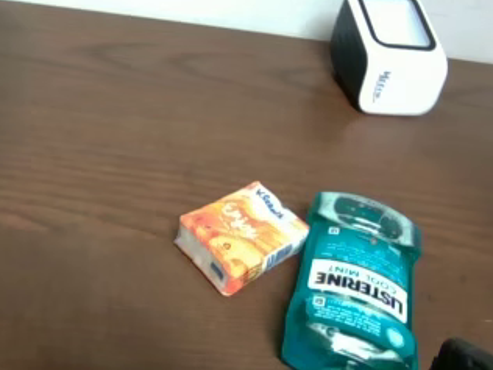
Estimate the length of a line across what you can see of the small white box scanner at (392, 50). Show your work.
Actual size ~ 11.2 cm
Edges: (331, 50), (442, 50)
Apparent size = 442 - 331 = 111 px
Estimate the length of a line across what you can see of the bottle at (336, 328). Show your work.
Actual size ~ 6.6 cm
Edges: (286, 327), (411, 330)
Apparent size = sqrt((411 - 286)**2 + (330 - 327)**2) = 125 px
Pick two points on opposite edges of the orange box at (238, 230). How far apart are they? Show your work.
Actual size ~ 5.4 cm
Edges: (219, 201), (264, 270)
Apparent size = sqrt((264 - 219)**2 + (270 - 201)**2) = 82 px
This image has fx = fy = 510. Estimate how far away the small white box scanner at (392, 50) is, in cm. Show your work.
Distance from the camera = focal length * actual size / apparent size = 510 * 11.2 / 111 = 51.5 cm
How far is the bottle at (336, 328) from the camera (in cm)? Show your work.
Distance from the camera = focal length * actual size / apparent size = 510 * 6.6 / 125 = 26.9 cm
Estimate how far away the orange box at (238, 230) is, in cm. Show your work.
Distance from the camera = focal length * actual size / apparent size = 510 * 5.4 / 82 = 33.6 cm
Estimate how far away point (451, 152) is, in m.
0.478
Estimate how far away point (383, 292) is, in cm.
28.6
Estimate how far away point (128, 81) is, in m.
0.481
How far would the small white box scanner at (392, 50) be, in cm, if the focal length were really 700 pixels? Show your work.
Distance from the camera = focal length * actual size / apparent size = 700 * 11.2 / 111 = 70.6 cm
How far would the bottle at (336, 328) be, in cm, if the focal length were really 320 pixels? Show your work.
Distance from the camera = focal length * actual size / apparent size = 320 * 6.6 / 125 = 16.9 cm
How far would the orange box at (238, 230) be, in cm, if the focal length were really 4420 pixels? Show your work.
Distance from the camera = focal length * actual size / apparent size = 4420 * 5.4 / 82 = 291.1 cm
